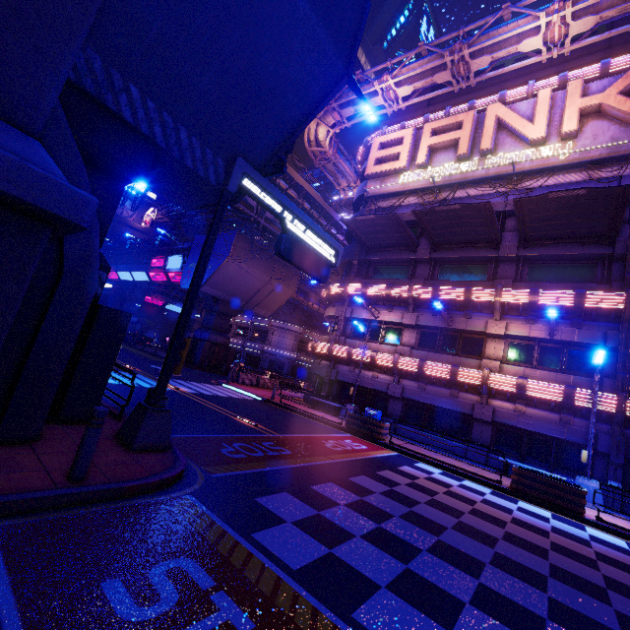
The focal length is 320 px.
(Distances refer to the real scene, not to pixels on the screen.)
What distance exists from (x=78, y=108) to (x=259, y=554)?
31.5 ft

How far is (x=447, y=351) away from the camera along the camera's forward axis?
63.4ft

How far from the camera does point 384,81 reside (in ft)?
74.9

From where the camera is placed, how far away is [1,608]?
2734mm

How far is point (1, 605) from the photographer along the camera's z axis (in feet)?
9.05

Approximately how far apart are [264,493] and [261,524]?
124 centimetres

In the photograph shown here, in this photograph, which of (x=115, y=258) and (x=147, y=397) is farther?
(x=115, y=258)

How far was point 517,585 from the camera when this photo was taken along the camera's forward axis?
543 cm

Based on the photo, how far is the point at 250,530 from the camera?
4980 millimetres

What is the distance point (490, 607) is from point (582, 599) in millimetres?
2405

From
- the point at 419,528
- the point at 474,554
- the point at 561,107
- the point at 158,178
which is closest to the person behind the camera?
the point at 474,554

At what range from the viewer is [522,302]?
16.8 meters

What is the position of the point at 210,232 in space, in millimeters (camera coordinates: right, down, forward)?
(-2577, -2020, 7742)

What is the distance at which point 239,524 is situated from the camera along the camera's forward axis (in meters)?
5.07

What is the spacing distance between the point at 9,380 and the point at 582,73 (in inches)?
1123

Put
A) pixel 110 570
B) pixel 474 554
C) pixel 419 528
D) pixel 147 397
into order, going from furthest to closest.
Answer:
pixel 147 397 > pixel 419 528 > pixel 474 554 > pixel 110 570

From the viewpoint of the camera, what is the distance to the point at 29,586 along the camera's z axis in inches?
119

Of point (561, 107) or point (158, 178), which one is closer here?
point (158, 178)

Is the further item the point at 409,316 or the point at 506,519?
the point at 409,316

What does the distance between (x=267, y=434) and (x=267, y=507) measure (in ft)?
19.2

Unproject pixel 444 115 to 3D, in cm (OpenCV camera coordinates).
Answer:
(943, -1452, 2294)

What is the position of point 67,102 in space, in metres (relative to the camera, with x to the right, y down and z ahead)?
(-5.46, -4.68, 6.95)

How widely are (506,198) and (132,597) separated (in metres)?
23.5
